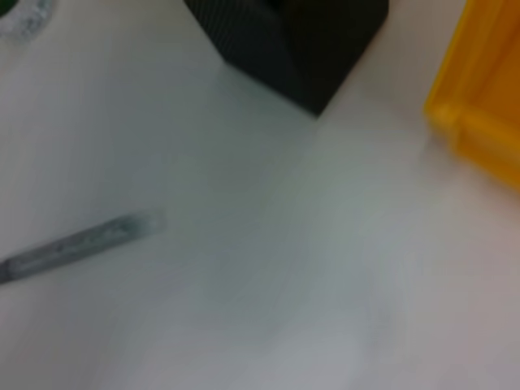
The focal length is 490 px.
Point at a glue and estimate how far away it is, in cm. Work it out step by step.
Position in the image: (77, 244)
Edges: (75, 232), (85, 258)
Size in pixels = √((85 − 75)² + (258 − 232)²) = 28 px
Real size ≈ 1.8 cm
Depth = focal length × real size / size in pixels = 490 × 1.8 / 28 = 31.5 cm
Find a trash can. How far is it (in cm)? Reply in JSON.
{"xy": [479, 106], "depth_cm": 25.9}
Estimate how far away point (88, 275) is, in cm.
30.1
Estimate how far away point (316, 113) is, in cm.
27.7
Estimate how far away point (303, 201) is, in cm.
28.1
